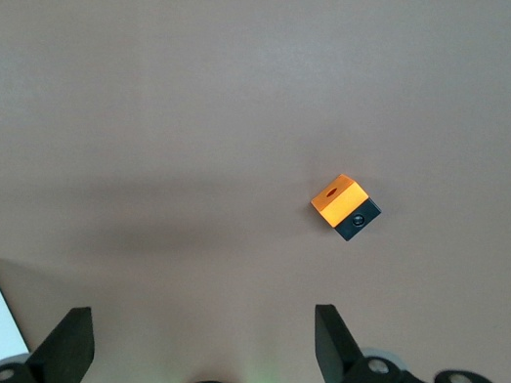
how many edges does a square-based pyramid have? 8 edges
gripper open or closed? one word Open
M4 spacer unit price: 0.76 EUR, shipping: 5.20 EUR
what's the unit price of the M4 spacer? 0.76 EUR
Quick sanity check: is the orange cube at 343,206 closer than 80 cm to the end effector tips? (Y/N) Y
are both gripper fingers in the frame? Yes, both are visible.
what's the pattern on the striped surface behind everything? No stripes, it's plain grey.
